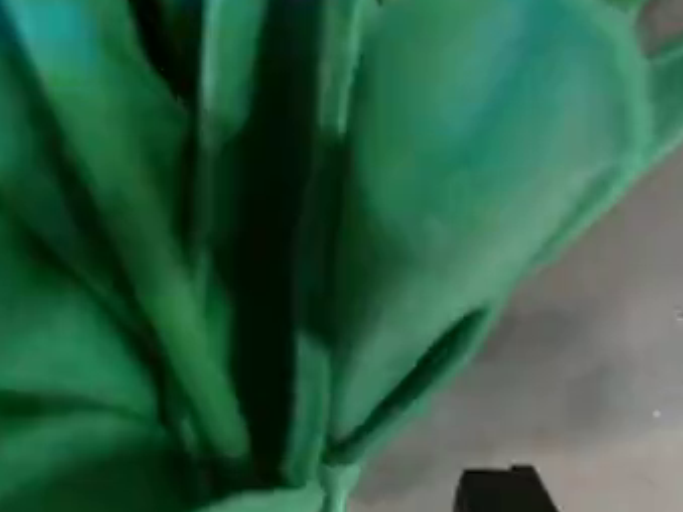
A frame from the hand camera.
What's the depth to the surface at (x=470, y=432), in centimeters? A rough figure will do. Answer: 17 cm
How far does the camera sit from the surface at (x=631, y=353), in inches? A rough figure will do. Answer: 6 in
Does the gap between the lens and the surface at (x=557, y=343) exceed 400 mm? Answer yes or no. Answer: no
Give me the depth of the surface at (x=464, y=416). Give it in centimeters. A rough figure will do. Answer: 17 cm
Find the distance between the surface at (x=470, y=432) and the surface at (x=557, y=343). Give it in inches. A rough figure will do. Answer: 1 in
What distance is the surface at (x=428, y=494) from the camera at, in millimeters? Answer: 183 mm
